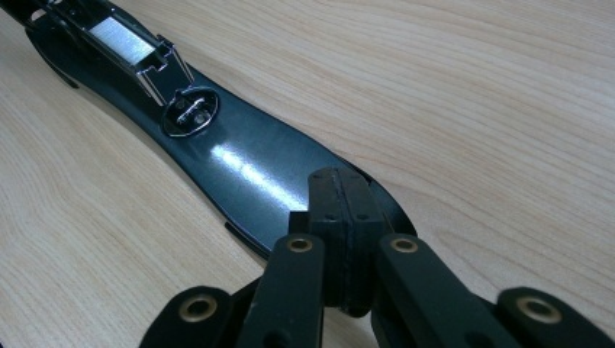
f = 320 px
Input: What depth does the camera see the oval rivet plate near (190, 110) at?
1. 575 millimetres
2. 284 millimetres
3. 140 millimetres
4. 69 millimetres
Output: 3.
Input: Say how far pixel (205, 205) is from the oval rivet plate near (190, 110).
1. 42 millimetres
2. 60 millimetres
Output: 1.
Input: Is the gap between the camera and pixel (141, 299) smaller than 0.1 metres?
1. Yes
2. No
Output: 2.
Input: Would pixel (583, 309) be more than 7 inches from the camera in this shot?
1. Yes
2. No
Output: 2.
